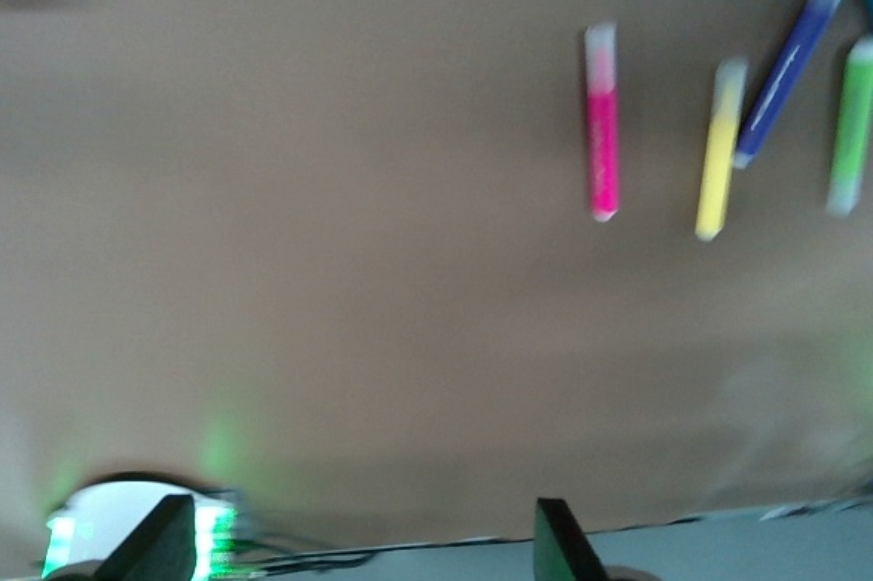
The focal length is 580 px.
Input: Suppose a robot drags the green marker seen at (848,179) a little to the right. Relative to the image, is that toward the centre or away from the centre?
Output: away from the centre
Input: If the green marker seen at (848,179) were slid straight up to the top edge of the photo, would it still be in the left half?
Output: no
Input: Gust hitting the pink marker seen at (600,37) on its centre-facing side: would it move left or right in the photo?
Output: right
